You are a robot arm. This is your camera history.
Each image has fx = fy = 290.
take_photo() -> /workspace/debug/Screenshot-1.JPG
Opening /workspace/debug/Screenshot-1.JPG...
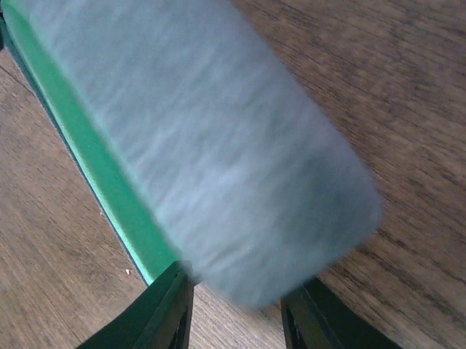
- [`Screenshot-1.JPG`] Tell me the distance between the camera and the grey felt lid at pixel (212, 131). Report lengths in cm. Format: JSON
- {"result_cm": 10.9}
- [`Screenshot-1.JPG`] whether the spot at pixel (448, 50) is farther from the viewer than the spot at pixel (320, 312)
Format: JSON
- {"result": true}
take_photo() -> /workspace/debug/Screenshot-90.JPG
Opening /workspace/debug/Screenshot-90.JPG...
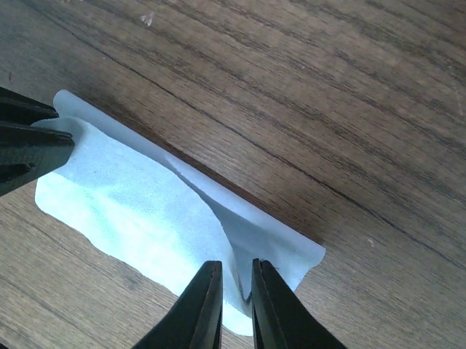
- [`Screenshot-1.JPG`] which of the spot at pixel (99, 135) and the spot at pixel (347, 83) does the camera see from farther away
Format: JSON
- {"result": "spot at pixel (99, 135)"}
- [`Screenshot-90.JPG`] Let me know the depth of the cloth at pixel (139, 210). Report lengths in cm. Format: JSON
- {"result_cm": 13.0}
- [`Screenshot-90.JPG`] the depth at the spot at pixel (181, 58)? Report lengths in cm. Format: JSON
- {"result_cm": 12.1}
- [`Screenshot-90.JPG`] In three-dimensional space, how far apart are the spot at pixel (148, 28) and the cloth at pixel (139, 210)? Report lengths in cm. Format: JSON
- {"result_cm": 8.0}
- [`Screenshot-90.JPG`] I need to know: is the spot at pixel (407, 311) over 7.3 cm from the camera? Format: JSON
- {"result": true}
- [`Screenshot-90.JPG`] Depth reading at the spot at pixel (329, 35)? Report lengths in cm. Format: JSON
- {"result_cm": 10.9}
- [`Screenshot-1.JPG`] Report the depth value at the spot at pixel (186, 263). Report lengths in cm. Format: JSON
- {"result_cm": 10.9}
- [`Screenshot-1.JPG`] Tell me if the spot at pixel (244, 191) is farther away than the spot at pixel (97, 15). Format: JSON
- {"result": false}
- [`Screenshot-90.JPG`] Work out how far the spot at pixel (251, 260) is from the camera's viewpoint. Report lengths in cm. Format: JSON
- {"result_cm": 12.7}
